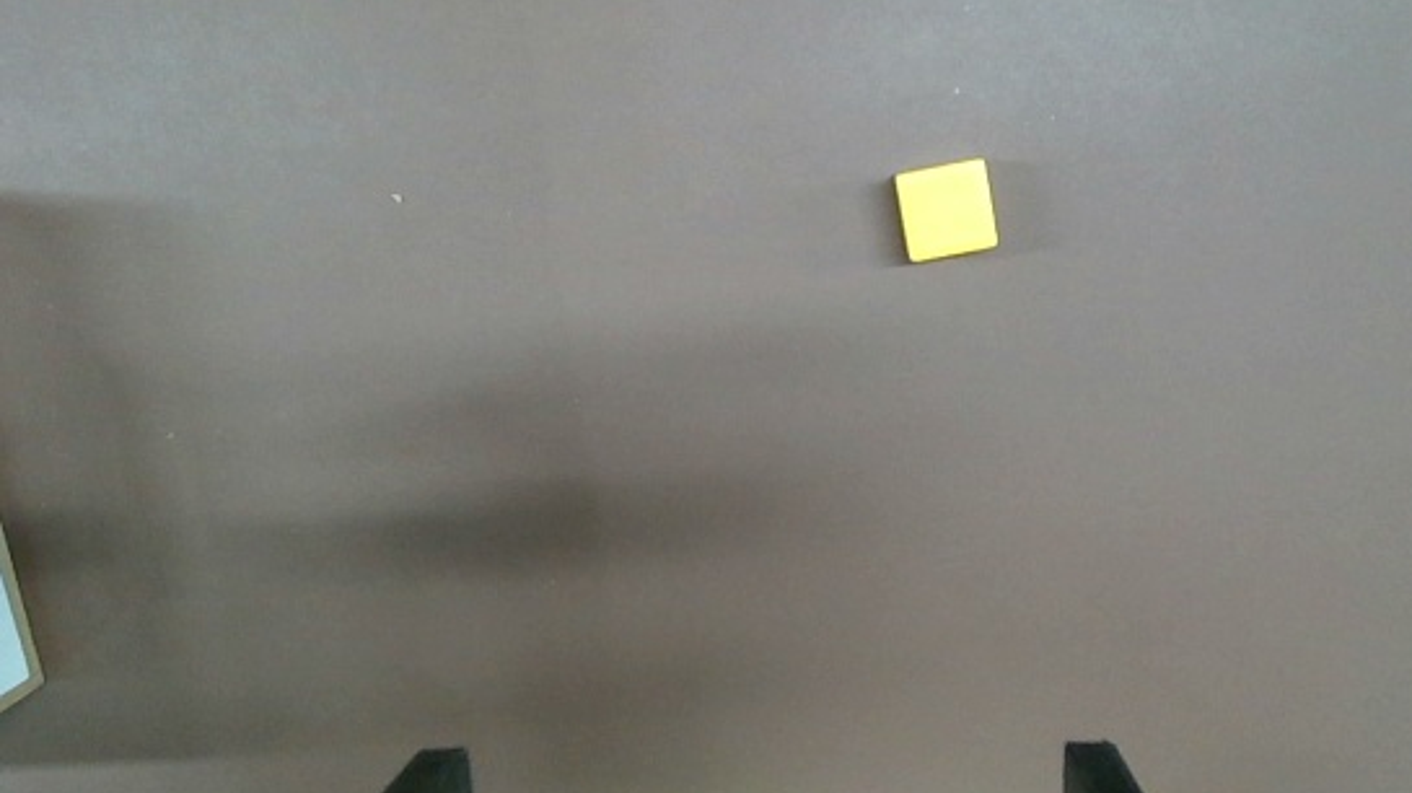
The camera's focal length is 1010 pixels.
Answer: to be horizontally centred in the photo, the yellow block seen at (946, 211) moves left.
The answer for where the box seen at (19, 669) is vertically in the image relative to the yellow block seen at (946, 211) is down.
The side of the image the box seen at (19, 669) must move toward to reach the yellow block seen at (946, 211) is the right.
